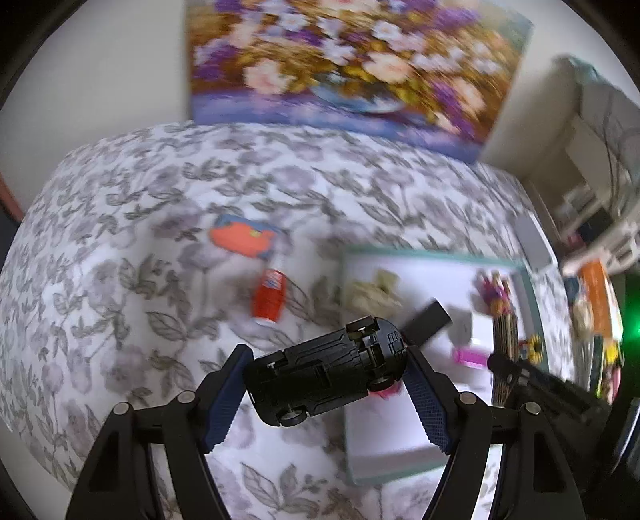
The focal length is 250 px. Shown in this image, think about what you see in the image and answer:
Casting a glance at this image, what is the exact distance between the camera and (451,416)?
6.1 cm

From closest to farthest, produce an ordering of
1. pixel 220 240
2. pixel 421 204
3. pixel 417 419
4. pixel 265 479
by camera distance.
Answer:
1. pixel 265 479
2. pixel 417 419
3. pixel 220 240
4. pixel 421 204

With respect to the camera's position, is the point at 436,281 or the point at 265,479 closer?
the point at 265,479

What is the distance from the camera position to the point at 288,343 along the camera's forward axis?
23.1cm

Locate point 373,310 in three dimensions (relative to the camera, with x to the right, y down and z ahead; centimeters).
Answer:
(4.7, 2.7, 23.0)

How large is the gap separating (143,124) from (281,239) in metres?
0.49

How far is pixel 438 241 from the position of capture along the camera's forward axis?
0.31 meters

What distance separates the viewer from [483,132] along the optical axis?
1.139ft

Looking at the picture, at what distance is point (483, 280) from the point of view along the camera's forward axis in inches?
11.24

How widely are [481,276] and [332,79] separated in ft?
1.28

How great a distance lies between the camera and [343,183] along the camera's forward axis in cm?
32.1

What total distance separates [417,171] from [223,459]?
0.47m

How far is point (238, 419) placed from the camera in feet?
0.63

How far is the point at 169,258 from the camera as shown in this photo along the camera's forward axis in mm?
250

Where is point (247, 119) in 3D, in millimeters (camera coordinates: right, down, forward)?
(-143, -303, 372)

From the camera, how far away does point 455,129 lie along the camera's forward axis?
358 millimetres

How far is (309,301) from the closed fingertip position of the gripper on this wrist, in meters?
0.12

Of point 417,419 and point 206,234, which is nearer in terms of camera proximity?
point 417,419

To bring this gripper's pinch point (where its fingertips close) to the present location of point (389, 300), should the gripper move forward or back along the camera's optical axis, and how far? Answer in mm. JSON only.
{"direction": "forward", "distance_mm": 84}

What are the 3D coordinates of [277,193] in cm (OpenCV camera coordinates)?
(-6.1, -11.5, 30.2)

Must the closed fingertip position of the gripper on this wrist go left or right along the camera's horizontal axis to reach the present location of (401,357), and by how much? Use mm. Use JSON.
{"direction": "right", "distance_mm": 34}

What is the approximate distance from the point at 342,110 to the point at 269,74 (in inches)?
5.83

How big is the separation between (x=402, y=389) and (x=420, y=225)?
216 millimetres

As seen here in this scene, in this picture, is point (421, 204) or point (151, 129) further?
point (151, 129)

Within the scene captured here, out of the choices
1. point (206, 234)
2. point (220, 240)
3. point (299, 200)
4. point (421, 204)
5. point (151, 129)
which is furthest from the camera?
point (151, 129)

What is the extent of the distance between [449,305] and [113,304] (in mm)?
407

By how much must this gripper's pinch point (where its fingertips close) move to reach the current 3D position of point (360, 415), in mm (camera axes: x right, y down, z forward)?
(35, 92, 77)
